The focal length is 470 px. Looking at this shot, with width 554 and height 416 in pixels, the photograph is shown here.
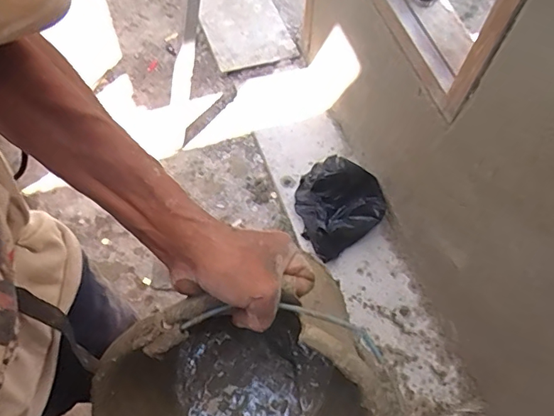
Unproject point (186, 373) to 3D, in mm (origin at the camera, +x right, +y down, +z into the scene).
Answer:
(-115, 213, 599)

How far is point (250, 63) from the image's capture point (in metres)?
1.818

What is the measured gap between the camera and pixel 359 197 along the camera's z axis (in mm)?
1421

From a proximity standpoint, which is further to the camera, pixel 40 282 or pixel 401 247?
pixel 401 247

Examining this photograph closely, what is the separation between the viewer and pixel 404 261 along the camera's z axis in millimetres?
1488

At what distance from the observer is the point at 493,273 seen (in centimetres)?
106.4

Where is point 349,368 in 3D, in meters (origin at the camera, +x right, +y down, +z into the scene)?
(0.063, 0.140, 0.400)

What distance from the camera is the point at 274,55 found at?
1.893m

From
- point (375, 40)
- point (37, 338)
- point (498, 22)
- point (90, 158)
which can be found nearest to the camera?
point (90, 158)

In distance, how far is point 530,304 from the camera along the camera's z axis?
0.969 meters

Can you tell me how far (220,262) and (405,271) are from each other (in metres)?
1.206

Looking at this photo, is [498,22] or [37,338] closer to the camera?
[37,338]

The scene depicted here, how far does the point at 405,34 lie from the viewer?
3.639 feet

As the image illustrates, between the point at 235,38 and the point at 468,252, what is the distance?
1248mm

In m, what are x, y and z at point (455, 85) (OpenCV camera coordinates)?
(0.375, -0.256, 0.988)

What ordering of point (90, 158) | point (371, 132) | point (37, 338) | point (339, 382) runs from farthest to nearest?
point (371, 132) > point (339, 382) > point (37, 338) > point (90, 158)

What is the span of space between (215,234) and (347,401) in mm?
350

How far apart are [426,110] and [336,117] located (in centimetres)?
57.8

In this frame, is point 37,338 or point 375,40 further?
point 375,40

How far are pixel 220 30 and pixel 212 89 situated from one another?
0.279 m

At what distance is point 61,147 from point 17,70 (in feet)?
0.199

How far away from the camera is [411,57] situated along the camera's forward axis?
3.635 ft

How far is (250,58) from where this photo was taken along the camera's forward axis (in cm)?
184.7
